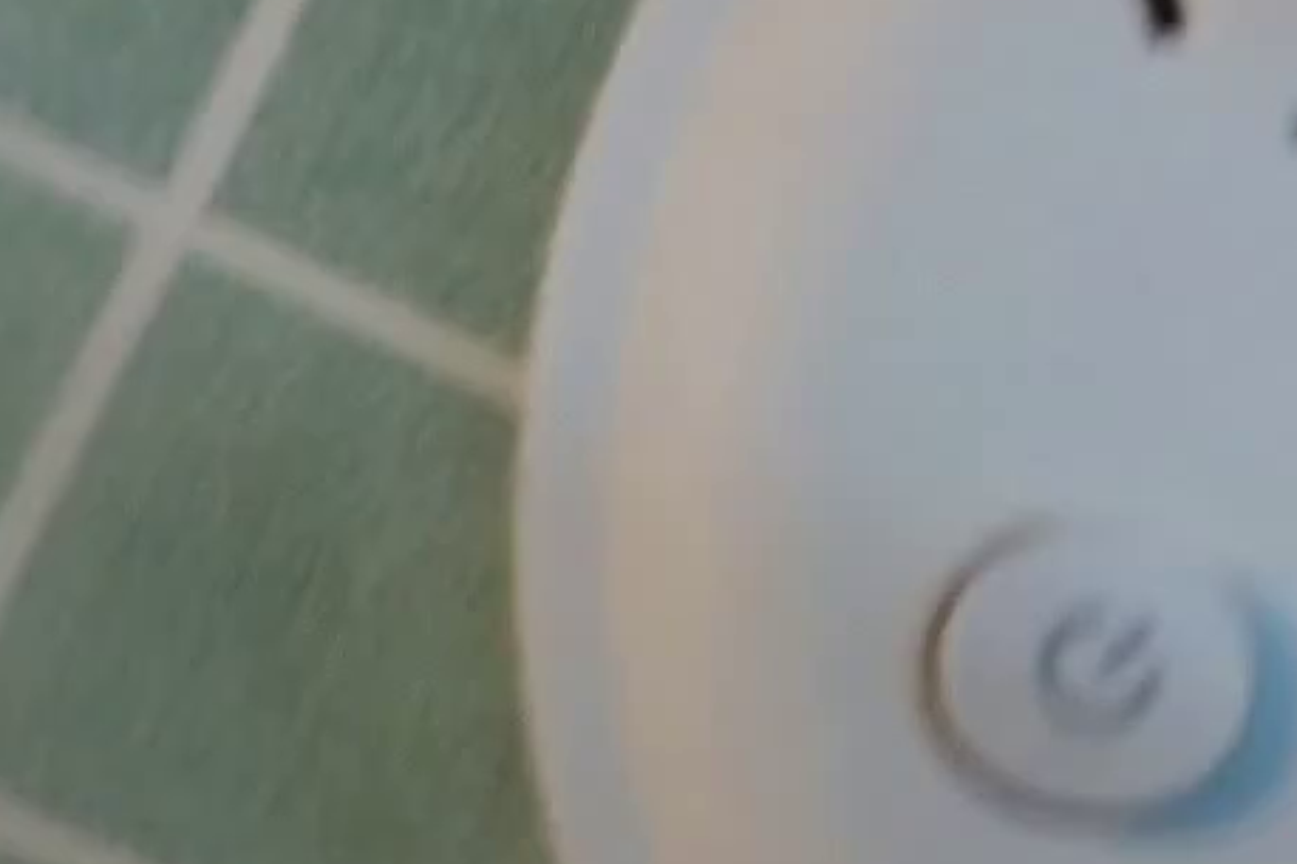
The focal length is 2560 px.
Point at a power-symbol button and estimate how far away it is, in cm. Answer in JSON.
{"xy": [1097, 675], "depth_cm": 12.4}
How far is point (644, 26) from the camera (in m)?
0.128
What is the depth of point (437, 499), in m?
0.154
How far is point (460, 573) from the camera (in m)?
0.154
